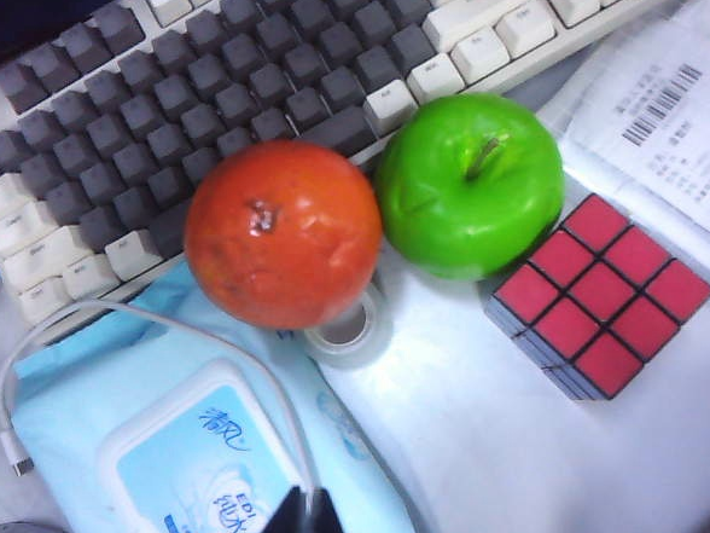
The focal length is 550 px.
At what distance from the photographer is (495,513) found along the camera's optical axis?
0.805 ft

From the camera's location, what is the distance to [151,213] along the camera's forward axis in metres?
0.26

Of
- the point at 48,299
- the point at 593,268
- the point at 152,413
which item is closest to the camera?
the point at 593,268

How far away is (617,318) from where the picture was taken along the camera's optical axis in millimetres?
202

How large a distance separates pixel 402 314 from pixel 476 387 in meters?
0.05

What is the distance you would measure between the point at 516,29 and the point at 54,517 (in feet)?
1.05

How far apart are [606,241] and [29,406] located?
0.26 metres

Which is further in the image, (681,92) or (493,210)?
(681,92)

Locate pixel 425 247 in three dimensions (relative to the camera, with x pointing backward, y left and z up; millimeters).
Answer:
(-216, -28, 8)

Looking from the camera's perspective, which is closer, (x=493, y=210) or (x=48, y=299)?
(x=493, y=210)

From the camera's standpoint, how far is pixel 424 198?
21.3 cm

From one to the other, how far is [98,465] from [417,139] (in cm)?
19.2

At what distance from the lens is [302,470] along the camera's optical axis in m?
0.22

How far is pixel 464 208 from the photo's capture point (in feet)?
0.69

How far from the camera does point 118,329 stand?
0.26 m

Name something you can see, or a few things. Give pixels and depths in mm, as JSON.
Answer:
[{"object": "keyboard", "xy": [209, 92], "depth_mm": 262}]

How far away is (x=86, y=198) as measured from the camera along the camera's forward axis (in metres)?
0.27

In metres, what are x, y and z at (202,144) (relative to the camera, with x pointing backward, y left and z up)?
(-0.262, 0.072, 0.058)
